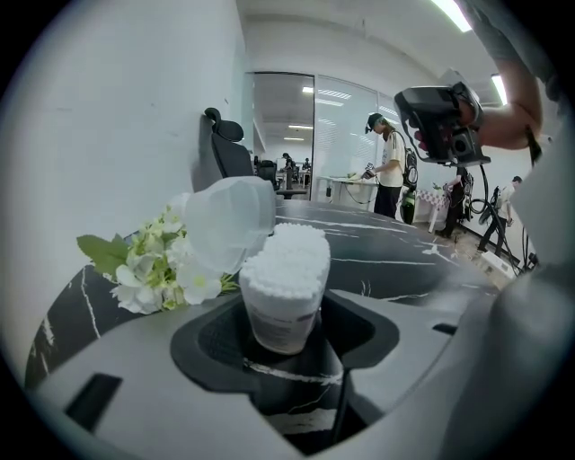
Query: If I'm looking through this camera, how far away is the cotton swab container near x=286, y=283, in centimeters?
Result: 5.7
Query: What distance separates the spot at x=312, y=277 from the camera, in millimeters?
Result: 61
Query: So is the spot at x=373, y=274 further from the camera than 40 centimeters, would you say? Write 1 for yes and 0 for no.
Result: 0
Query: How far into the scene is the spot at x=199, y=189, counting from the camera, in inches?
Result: 23.7
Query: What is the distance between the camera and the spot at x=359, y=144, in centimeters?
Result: 184.1
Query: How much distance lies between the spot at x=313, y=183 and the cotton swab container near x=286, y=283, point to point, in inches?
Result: 84.3
